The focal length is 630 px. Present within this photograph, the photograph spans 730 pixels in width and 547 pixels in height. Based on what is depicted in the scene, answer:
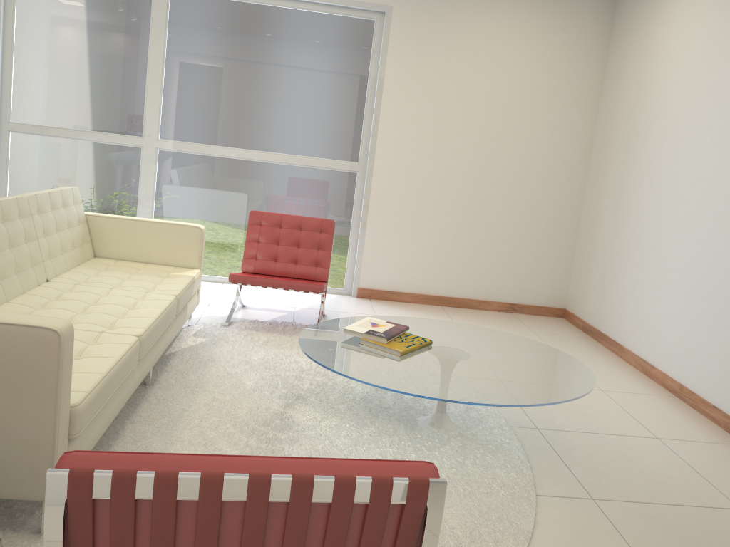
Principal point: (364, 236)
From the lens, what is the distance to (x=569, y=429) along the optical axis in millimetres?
3516

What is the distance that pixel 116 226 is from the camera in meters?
4.34

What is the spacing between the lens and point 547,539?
7.98 ft

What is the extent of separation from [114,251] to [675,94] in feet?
13.9

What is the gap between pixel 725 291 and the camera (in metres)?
3.92

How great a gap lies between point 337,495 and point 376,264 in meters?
4.88

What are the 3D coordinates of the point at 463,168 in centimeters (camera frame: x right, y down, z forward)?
(93, -64, 594)

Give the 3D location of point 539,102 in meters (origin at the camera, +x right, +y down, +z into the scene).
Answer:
(1.63, -1.25, 5.91)

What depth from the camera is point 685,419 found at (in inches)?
153

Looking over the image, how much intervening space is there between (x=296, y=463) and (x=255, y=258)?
395 centimetres

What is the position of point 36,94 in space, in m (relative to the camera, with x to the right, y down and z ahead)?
(-2.92, -1.26, 5.61)

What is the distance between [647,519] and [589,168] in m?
3.94

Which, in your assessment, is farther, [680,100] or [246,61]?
[246,61]

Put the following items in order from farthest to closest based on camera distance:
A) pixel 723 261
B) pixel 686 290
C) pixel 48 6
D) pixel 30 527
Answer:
pixel 48 6 → pixel 686 290 → pixel 723 261 → pixel 30 527

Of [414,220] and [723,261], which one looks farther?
[414,220]

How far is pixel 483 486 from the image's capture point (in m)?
2.75

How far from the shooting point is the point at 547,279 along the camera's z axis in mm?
6164

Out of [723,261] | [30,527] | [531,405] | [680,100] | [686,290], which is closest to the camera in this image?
[30,527]

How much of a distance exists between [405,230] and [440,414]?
2.85 metres

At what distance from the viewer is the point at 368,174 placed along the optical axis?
5882 millimetres

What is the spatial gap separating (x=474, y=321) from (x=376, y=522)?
4592 mm

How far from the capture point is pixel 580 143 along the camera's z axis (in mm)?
5996

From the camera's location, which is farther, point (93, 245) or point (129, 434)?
point (93, 245)
